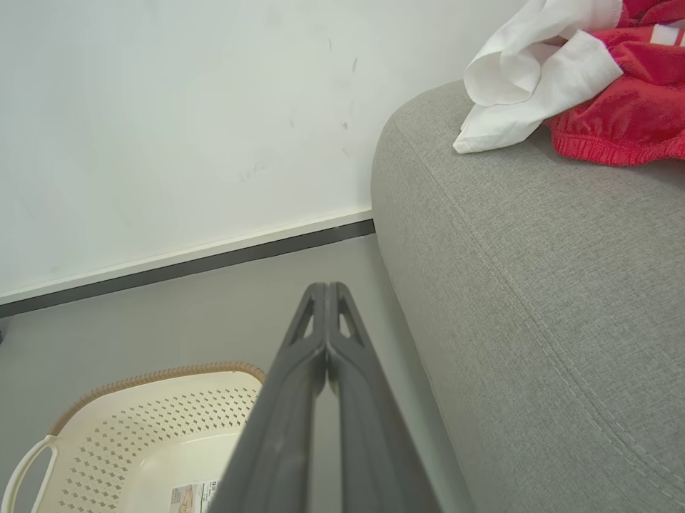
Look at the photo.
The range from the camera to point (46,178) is 63 cm.
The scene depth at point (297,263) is 78 cm.
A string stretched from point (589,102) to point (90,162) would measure 73 cm.
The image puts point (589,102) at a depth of 24 cm.
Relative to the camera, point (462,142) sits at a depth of 33 cm.
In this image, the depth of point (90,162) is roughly 62 cm.
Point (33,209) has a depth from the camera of 66 cm.
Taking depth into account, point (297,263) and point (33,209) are 53 cm apart.
